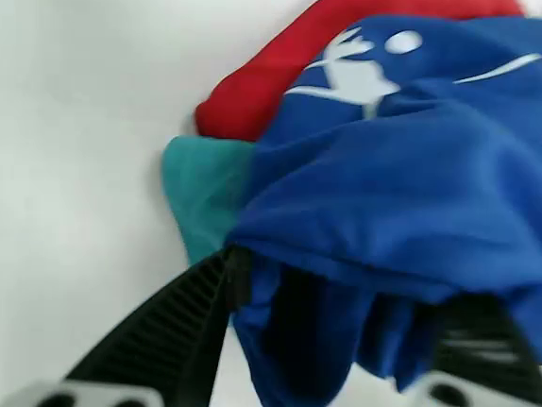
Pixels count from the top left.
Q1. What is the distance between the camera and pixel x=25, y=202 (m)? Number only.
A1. 0.263

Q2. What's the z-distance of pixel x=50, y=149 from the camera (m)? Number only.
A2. 0.256

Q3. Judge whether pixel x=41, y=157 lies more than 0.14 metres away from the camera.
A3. Yes.

